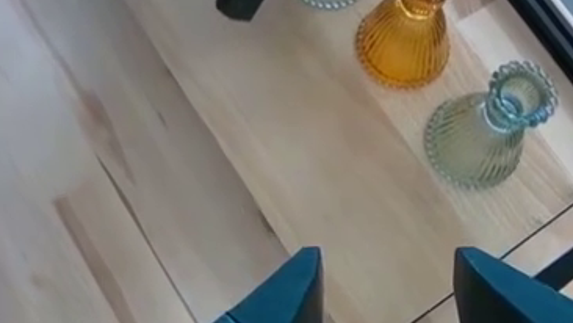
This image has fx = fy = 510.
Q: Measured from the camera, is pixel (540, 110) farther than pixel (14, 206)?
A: No.
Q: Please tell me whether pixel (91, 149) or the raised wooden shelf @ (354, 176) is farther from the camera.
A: pixel (91, 149)
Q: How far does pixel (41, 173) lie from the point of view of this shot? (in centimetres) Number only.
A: 41.3
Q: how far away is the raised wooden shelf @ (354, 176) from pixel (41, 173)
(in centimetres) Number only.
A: 24.0
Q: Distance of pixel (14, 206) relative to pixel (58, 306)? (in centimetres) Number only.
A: 8.4
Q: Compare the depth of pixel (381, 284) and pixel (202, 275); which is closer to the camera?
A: pixel (381, 284)
